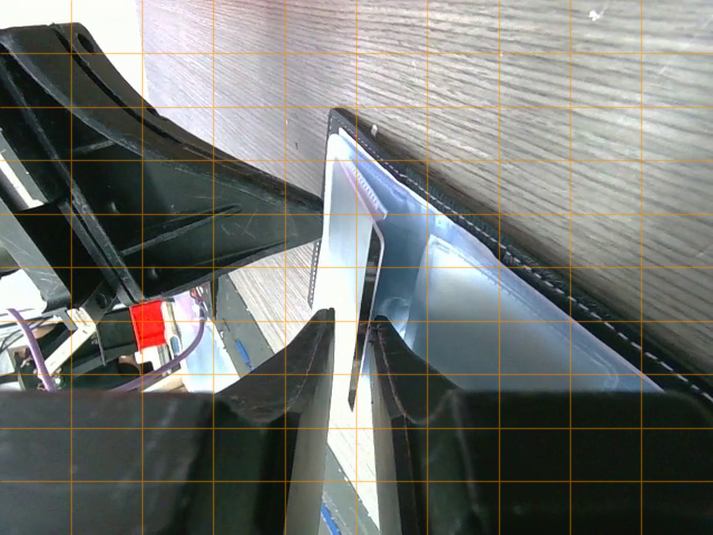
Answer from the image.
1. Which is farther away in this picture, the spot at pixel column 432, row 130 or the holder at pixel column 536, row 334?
the spot at pixel column 432, row 130
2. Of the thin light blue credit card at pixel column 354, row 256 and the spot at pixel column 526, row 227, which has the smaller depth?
the spot at pixel column 526, row 227
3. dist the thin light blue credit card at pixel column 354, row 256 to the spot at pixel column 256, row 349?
23.8 cm
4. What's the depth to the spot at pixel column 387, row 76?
14.1 cm
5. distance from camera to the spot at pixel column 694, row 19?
7.0 cm
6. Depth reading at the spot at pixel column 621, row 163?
8.4 cm
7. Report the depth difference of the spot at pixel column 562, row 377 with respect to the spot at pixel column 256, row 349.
-26.1 cm
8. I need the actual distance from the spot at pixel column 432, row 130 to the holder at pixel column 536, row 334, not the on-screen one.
6.4 cm
